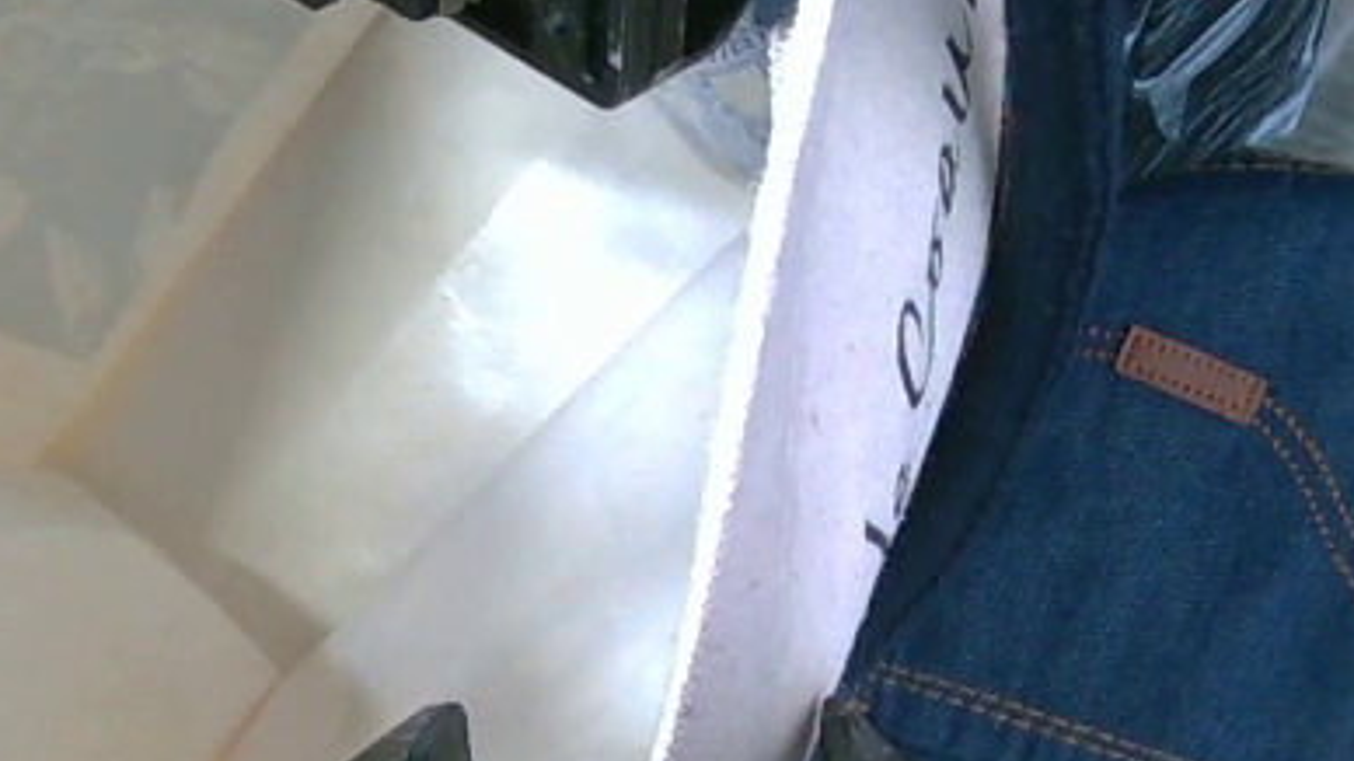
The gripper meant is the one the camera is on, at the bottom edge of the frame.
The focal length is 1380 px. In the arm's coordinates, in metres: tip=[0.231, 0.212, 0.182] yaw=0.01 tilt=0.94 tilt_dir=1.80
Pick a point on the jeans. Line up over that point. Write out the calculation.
Jeans: pixel (1338, 630)
Spot straight below the gripper: (857, 677)
Error right in the picture ~ 0.093 m
Error up in the picture ~ 0.010 m
Picture right, in the arm's axes = (cos(yaw), sin(yaw)) = (cos(0.01), sin(0.01)) = (1.000, 0.010)
Picture up, in the arm's axes = (-sin(yaw), cos(yaw)) = (-0.010, 1.000)
Move = error right * picture right + error up * picture up = 0.093 * (1.000, 0.010) + 0.010 * (-0.010, 1.000) = (0.093, 0.011) m
New position = tip + move = (0.231, 0.212) + (0.093, 0.011) = (0.324, 0.223) m
Length of the move = sqrt(0.093**2 + 0.011**2) = 0.094 m
Lined up before the move (within 0.02 m)? 0.094 >= 0.02, so no
